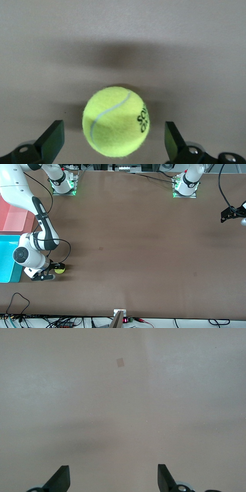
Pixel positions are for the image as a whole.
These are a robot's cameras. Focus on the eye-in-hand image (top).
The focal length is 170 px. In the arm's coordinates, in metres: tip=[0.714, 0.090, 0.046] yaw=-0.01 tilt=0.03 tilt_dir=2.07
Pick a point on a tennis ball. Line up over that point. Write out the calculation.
Tennis ball: pixel (116, 121)
Going straight down, the gripper lands at: (116, 125)
Gap right in the image ≈ 0.002 m
Gap up in the image ≈ 0.013 m
Image right, in the arm's axes = (cos(yaw), sin(yaw)) = (cos(-0.01), sin(-0.01)) = (1.000, -0.010)
Image up, in the arm's axes = (-sin(yaw), cos(yaw)) = (0.010, 1.000)
Move = gap right * image right + gap up * image up = 0.002 * (1.000, -0.010) + 0.013 * (0.010, 1.000) = (0.002, 0.013) m
Target = tip + move = (0.714, 0.090) + (0.002, 0.013) = (0.716, 0.103) m
Length of the move = sqrt(0.002^2 + 0.013^2) = 0.013 m
Lined up to begin with (within 0.02 m)? 0.013 < 0.02, so yes
